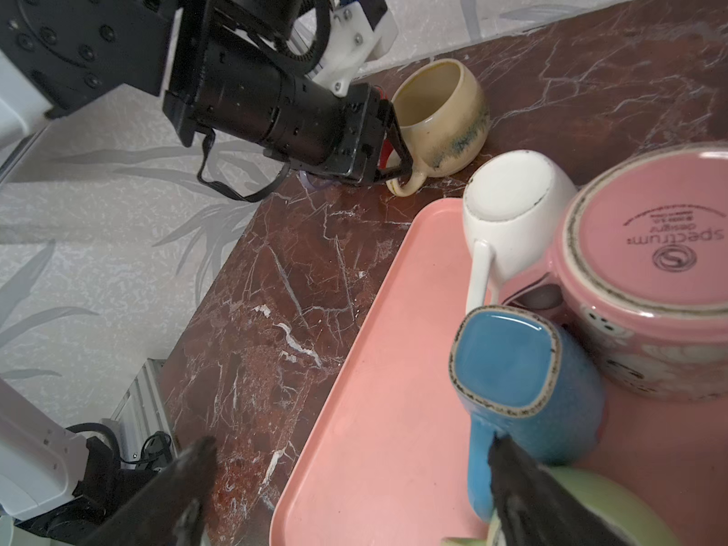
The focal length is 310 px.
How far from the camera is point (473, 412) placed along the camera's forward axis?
0.530ft

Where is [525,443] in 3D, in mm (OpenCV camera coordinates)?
(80, 80, 158)

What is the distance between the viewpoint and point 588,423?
0.17 meters

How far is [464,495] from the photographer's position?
9.03 inches

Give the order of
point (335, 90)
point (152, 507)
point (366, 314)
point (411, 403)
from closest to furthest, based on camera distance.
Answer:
point (152, 507) < point (335, 90) < point (411, 403) < point (366, 314)

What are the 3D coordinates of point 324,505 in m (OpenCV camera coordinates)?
(-0.038, 0.204, 0.286)

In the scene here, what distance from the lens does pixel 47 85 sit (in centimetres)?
14.5

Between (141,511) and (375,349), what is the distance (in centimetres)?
27.3

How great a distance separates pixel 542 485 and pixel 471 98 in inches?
12.38

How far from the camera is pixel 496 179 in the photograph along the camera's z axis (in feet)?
0.68

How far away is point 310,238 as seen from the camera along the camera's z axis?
1.614ft

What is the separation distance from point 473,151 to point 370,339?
21.9cm

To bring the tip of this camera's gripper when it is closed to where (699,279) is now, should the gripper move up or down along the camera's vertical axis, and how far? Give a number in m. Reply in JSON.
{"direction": "up", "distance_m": 0.049}

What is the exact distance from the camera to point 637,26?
0.32 m

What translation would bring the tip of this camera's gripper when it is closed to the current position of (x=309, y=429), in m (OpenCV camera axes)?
(-0.055, 0.110, 0.242)

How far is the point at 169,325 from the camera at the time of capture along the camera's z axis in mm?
672

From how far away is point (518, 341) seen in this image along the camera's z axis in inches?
6.15

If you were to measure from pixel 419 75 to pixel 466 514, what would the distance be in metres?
0.39

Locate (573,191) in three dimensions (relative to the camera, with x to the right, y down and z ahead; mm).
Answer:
(128, -47, 196)

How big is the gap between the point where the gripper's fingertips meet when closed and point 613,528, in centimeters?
10.1

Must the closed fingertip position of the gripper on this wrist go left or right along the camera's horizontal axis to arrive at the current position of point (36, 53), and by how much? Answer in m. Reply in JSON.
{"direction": "left", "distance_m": 0.147}

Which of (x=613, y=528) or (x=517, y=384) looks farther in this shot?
(x=517, y=384)

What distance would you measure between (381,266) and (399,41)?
0.43m

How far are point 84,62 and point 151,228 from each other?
550 millimetres

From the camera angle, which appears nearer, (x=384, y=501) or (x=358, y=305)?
(x=384, y=501)

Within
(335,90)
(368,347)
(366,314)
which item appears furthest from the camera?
(366,314)

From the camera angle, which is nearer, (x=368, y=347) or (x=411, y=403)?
(x=411, y=403)
